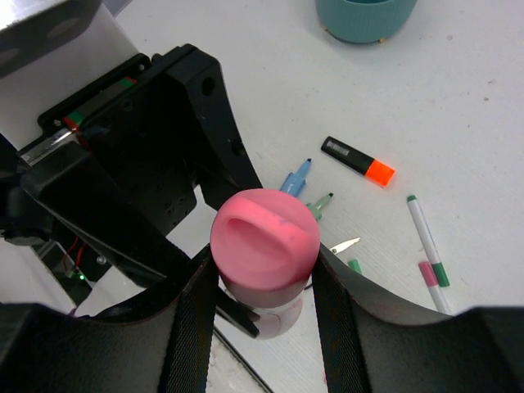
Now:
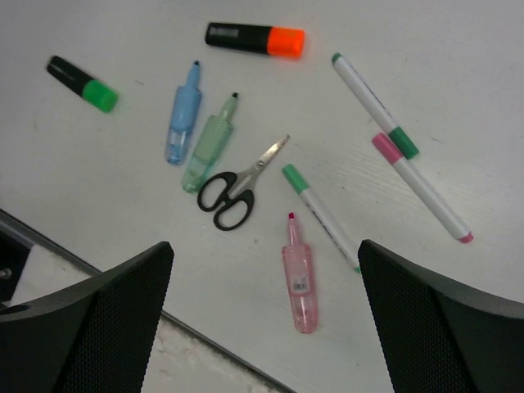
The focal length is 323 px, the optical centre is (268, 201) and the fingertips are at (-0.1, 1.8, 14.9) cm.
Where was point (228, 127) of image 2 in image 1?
[318, 215]
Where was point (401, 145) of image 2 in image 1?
[439, 276]
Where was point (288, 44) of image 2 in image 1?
[381, 175]
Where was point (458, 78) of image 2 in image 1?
[489, 243]
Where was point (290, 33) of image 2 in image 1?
[385, 169]
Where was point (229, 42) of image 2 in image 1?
[338, 156]
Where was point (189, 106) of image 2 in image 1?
[294, 189]
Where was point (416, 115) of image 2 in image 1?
[454, 258]
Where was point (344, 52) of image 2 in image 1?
[418, 196]
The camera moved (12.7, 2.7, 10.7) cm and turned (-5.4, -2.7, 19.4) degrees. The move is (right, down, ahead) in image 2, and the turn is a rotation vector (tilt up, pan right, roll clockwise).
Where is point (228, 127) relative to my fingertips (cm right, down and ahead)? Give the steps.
In image 1: (318, 215)
Lens distortion: small
Without the rotation = (318, 215) rotated by (5.4, 2.7, -19.4) degrees = (330, 165)
Shift in x = 330 - 228 = 102 px
Pixels from centre = 330 - 268 = 62 px
Depth = (focal length * move right - pixels from centre * move ahead) / shift = (323 * 12.7 - 62 * 10.7) / 102 = (4102.1 - 663.4) / 102 = 3438.7 / 102 = 33.7 cm
Right of the camera = (x - centre x) * depth / focal length = (228 - 268) * 33.7 / 323 = -4.2 cm
Down from the camera = (y - centre y) * depth / focal length = (127 - 201) * 33.7 / 323 = -7.7 cm
From the fingertips = (right, down, depth) - fingertips = (-4.2, -7.7, 33.7) - (-0.1, 1.8, 14.9) = (-4.1, -9.5, 18.8) cm
If I closed now, would that point be between the fingertips? no
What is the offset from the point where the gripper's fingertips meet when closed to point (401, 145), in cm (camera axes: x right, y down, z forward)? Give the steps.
In image 1: (439, 276)
Lens distortion: small
Without the rotation = (439, 276) rotated by (5.4, 2.7, -19.4) degrees = (468, 182)
Shift in x = 468 - 401 = 67 px
Pixels from centre = 468 - 268 = 200 px
Depth = (focal length * move right - pixels from centre * move ahead) / shift = (323 * 12.7 - 200 * 10.7) / 67 = (4102.1 - 2140) / 67 = 1962.1 / 67 = 29.3 cm
Right of the camera = (x - centre x) * depth / focal length = (401 - 268) * 29.3 / 323 = 12.1 cm
Down from the camera = (y - centre y) * depth / focal length = (145 - 201) * 29.3 / 323 = -5.1 cm
From the fingertips = (right, down, depth) - fingertips = (12.1, -5.1, 29.3) - (-0.1, 1.8, 14.9) = (12.2, -6.9, 14.4) cm
If I closed now, would that point be between the fingertips? no
